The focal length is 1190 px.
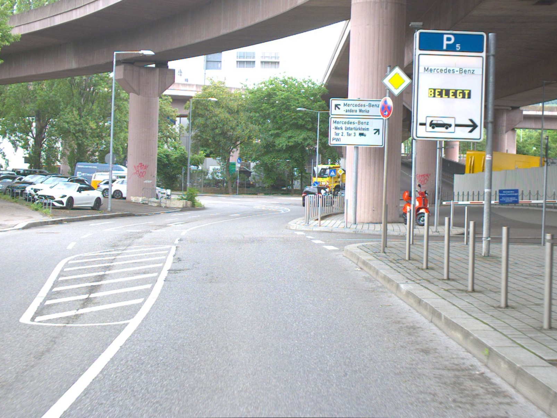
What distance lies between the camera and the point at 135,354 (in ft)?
35.7

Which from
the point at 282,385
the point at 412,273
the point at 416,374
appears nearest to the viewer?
the point at 282,385

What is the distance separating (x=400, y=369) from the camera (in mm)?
10116

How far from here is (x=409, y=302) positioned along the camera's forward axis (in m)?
15.8

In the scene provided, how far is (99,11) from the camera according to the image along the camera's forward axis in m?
73.7

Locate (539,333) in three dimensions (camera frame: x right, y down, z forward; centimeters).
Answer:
(247, 117, 1128)

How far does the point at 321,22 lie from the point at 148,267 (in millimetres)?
38550

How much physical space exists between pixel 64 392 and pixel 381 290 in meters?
9.28

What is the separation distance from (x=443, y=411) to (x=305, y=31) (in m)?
55.6

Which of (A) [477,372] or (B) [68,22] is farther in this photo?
(B) [68,22]

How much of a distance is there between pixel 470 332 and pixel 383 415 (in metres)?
3.73

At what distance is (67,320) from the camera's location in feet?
44.0

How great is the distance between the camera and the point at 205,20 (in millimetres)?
68416

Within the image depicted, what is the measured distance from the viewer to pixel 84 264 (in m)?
22.0

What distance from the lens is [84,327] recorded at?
1288 centimetres

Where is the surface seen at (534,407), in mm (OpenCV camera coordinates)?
(1810, 1391, 8438)

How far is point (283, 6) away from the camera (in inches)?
2182

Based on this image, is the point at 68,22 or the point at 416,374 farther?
the point at 68,22

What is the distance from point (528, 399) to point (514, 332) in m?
2.54

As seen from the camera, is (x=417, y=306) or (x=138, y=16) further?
(x=138, y=16)

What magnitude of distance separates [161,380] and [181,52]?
67290mm

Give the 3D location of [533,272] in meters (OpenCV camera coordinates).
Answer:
(4.19, 1.03, 19.59)

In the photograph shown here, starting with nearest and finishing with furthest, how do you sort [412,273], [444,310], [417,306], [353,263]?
[444,310], [417,306], [412,273], [353,263]
